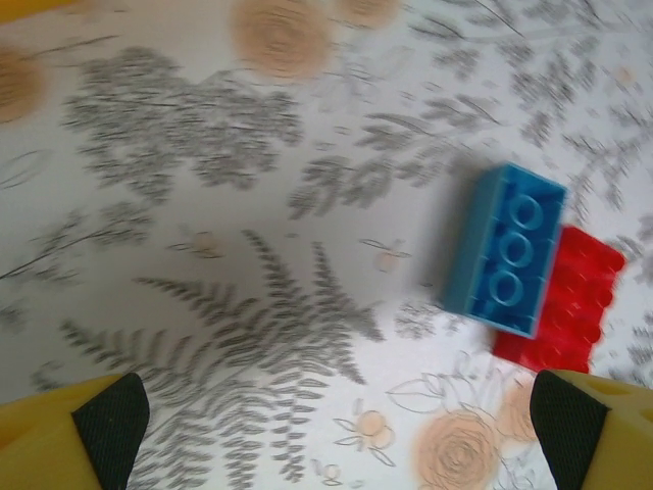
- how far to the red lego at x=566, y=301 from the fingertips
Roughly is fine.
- 12 cm.
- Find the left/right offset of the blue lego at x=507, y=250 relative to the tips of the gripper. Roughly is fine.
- Right: 7 cm.
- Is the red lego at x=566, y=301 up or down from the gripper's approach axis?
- Down.
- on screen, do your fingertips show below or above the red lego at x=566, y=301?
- Below.
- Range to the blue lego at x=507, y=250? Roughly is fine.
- 16 cm.
